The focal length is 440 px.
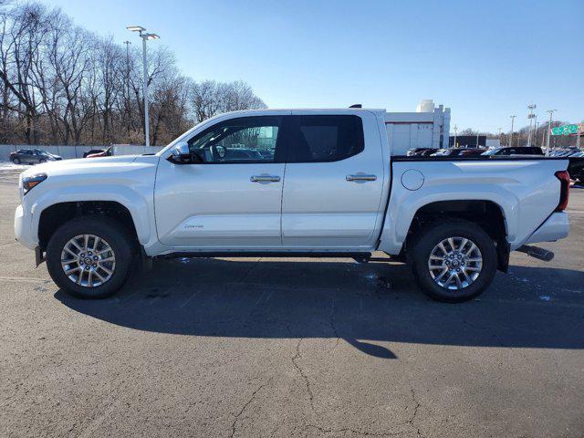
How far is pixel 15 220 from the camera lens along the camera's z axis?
484cm

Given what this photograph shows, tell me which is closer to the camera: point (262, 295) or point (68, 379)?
point (68, 379)

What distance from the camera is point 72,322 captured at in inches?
165

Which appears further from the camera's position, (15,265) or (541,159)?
(15,265)

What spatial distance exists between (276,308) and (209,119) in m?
2.16

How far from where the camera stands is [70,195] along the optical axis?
15.1ft

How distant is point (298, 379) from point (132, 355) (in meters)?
1.39

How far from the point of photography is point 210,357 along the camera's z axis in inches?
138

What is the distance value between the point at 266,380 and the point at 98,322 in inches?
77.7

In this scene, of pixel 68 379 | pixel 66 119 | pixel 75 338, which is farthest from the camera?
pixel 66 119

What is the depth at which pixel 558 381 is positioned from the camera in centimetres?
319

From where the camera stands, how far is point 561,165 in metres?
4.62

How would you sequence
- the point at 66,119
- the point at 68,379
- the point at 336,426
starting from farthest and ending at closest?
the point at 66,119
the point at 68,379
the point at 336,426

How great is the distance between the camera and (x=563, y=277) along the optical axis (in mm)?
5816

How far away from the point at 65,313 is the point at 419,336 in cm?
348

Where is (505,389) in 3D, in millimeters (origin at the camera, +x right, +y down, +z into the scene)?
(1507, 1203, 3086)

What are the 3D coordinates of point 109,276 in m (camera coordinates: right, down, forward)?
(-2.00, 0.62, 4.77)

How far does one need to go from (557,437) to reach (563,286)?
134 inches

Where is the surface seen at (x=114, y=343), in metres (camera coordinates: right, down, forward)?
(-1.53, 1.07, 3.76)

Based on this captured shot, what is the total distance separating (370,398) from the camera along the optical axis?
295 cm

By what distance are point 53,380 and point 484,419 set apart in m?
2.97

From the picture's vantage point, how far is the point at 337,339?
3.83 m

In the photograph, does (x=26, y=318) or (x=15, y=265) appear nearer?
(x=26, y=318)
